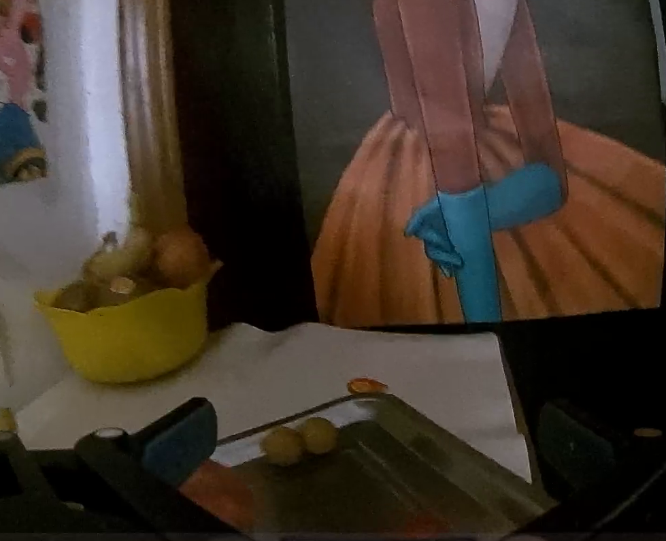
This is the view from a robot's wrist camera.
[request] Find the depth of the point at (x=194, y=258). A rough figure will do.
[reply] Roughly 50 cm from the viewpoint.
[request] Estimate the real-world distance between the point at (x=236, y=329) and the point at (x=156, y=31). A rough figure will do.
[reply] It's about 40 cm.
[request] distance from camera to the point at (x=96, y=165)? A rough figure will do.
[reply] 63 cm or so.
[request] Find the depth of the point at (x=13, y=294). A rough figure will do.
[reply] The depth is 48 cm.
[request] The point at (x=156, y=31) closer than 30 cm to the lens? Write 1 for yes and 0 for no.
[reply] 0
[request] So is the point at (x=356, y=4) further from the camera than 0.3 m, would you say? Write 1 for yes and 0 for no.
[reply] 1
